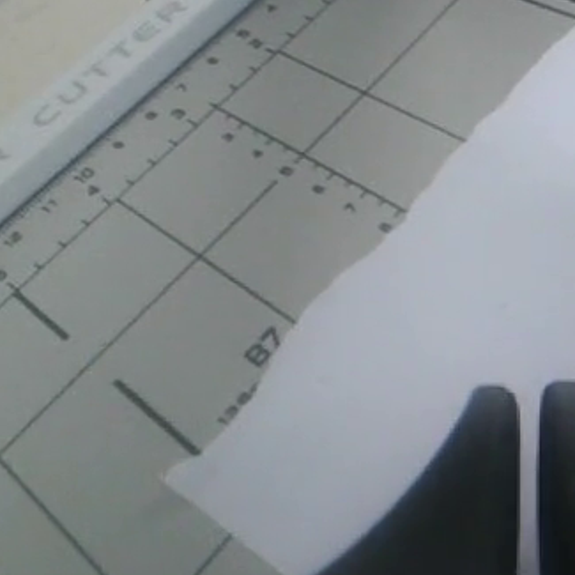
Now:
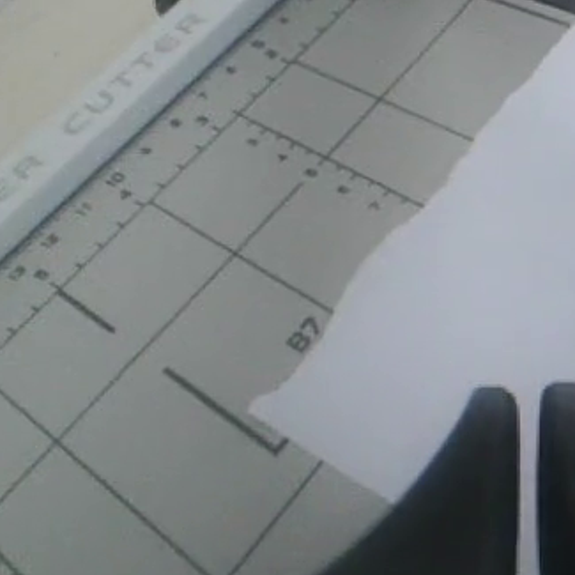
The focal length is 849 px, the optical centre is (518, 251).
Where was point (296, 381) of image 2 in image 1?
[251, 397]
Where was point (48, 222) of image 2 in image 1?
[13, 218]
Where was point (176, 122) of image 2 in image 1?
[151, 115]
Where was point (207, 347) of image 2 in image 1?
[162, 357]
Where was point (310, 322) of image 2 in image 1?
[271, 334]
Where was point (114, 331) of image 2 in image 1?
[67, 338]
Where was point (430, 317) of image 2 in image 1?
[400, 331]
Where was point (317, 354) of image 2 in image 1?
[276, 369]
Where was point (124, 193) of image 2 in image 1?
[92, 190]
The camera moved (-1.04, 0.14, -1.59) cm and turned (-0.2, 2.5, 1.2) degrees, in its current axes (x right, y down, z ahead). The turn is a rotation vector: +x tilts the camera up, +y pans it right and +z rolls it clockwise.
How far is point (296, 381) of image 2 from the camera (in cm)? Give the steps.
In image 1: (251, 397)
Lens distortion: small
With the camera's turn undone = (251, 397) rotated by (0.2, -2.5, -1.2) degrees = (213, 402)
Shift in x = 213 - 296 = -83 px
Pixels from centre = 213 - 518 = -305 px
Depth = (focal length · move right - pixels from centre · move ahead) / shift = (849 · (-1.04) - (-305) · (-1.59)) / (-83) = (-882.96 - 484.95) / (-83) = -1367.91 / (-83) = 16.5 cm
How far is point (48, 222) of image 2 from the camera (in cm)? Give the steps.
In image 1: (13, 218)
Lens distortion: too large to triangulate
Depth ≈ 20.3 cm
